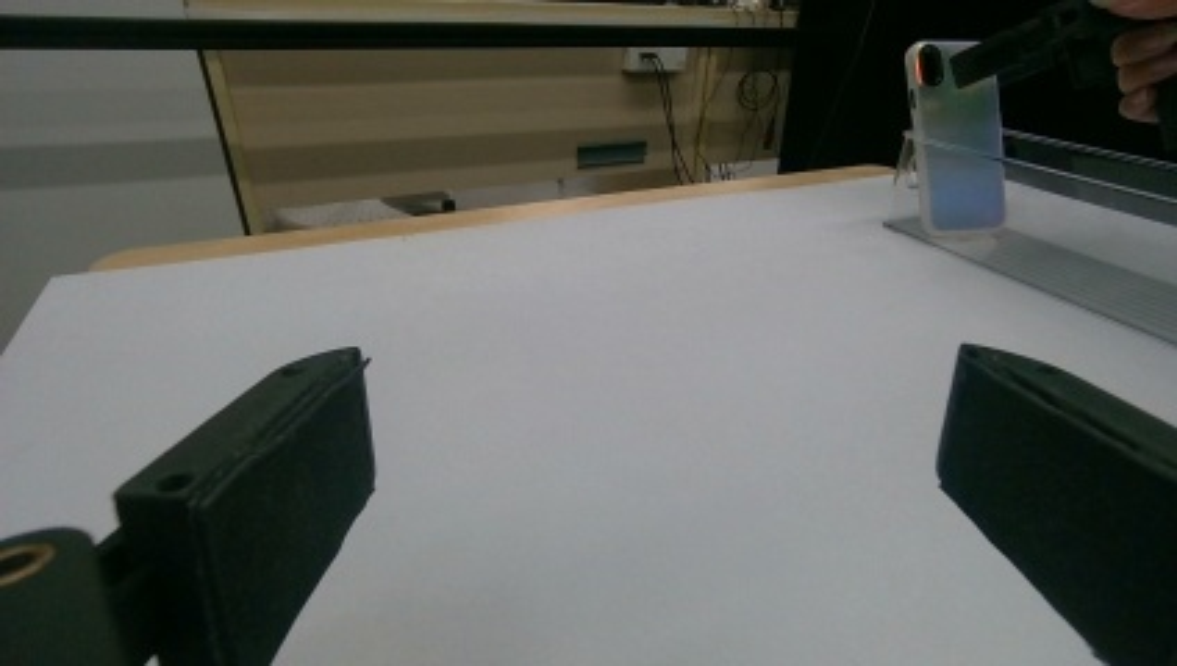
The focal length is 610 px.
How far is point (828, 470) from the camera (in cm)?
22.9
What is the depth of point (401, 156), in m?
1.387
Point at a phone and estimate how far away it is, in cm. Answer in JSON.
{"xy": [953, 112], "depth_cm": 44.3}
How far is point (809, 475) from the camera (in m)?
0.226
